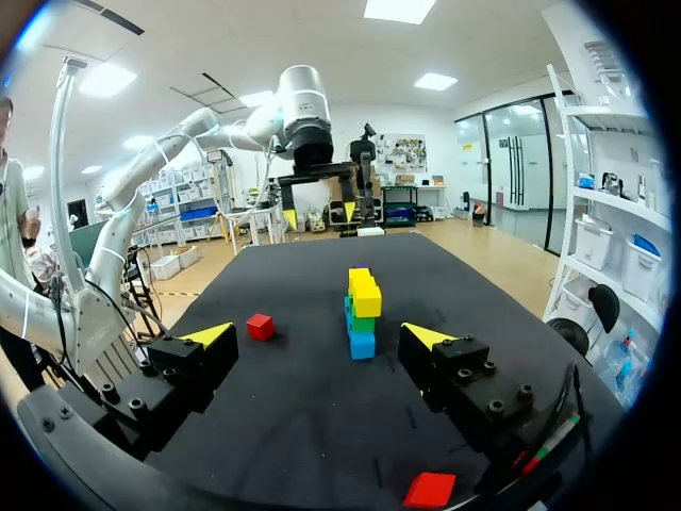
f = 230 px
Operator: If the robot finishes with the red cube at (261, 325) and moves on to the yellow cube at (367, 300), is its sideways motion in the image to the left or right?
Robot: right
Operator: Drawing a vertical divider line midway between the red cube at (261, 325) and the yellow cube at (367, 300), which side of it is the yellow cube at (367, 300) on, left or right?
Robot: right
